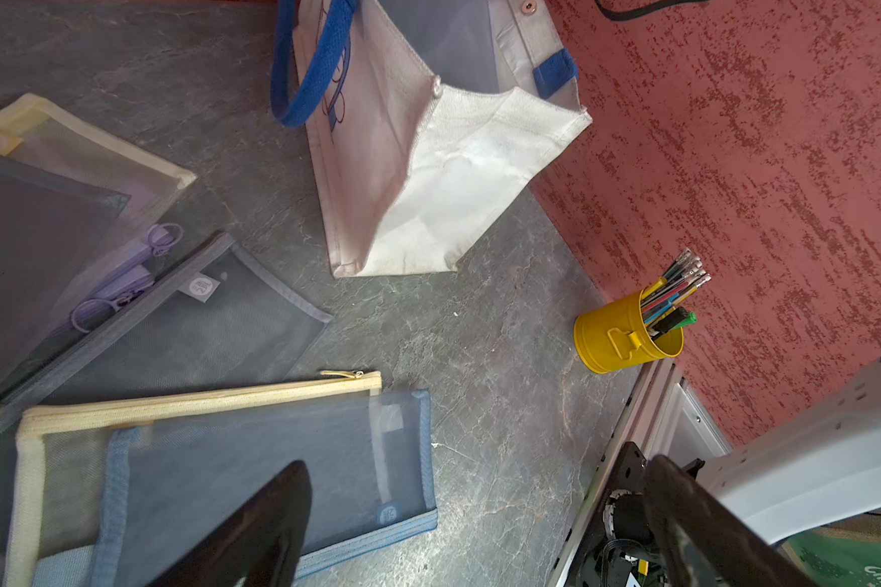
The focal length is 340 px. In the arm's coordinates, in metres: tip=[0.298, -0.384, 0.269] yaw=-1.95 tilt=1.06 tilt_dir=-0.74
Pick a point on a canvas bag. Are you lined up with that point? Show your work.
Canvas bag: at (427, 152)
Where the gripper would land if lowered vertically: (316, 474)
Offset right in the picture: about 0.000 m
Offset up in the picture: about 0.182 m
Picture right, in the arm's axes = (cos(yaw), sin(yaw)) = (cos(-1.95), sin(-1.95)) = (-0.370, -0.929)
Picture up, in the arm's axes = (-sin(yaw), cos(yaw)) = (0.929, -0.370)
Move = offset right * picture right + offset up * picture up = 0.000 * (-0.370, -0.929) + 0.182 * (0.929, -0.370) = (0.169, -0.067) m
Goal = tip + move = (0.298, -0.384) + (0.169, -0.067) = (0.467, -0.451) m
Distance to move = sqrt(0.169^2 + (-0.067)^2) = 0.182 m
Lined up (within 0.02 m)? 0.182 >= 0.02, so no
